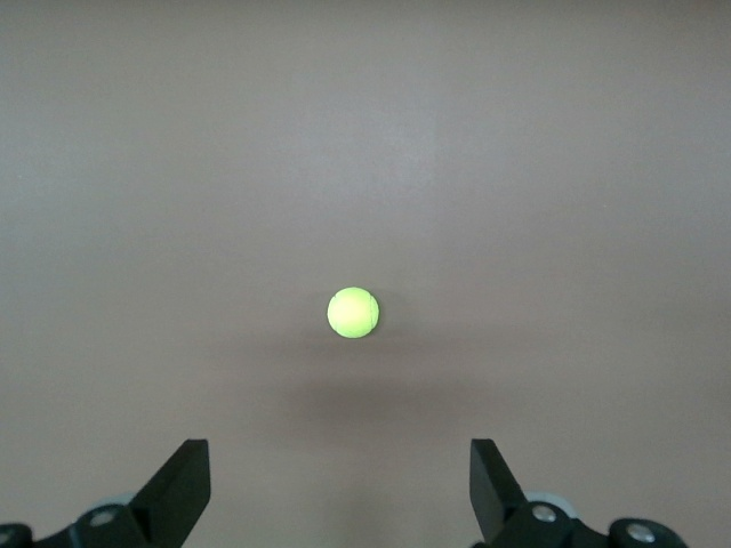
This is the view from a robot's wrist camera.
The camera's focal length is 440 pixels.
The yellow-green tennis ball @ (354, 307): nearer than 60 cm to the end effector's fingertips?
Yes.

